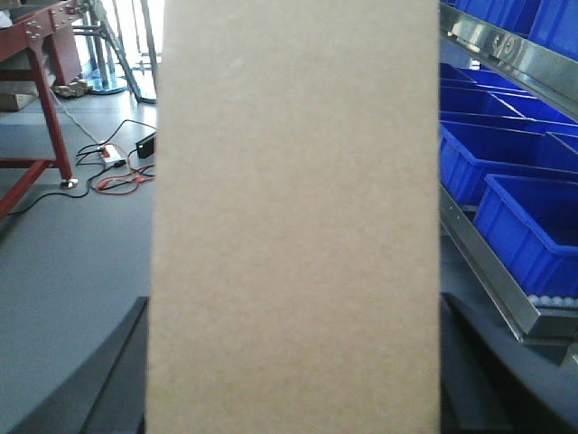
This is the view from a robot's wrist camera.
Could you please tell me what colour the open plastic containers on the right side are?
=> They are blue.
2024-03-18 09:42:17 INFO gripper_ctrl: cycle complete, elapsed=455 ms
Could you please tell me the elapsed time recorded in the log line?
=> It was 455 ms.
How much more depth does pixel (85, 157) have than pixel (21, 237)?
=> 22.9 inches
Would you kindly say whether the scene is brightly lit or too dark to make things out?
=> The scene is well lit, and things can be made out clearly.
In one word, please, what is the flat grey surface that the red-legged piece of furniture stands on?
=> Floor
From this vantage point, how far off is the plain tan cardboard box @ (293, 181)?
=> 3.1 inches
